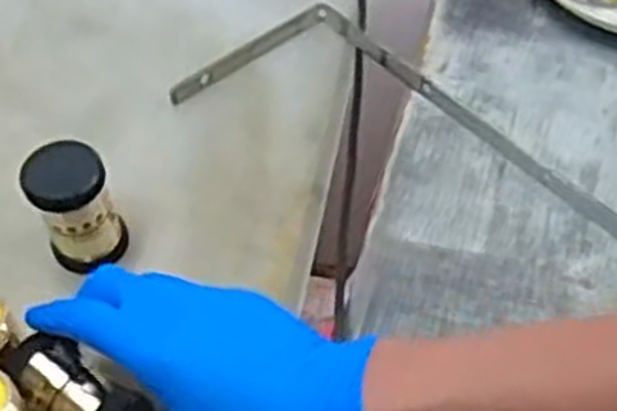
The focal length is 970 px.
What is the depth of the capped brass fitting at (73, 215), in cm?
55.6
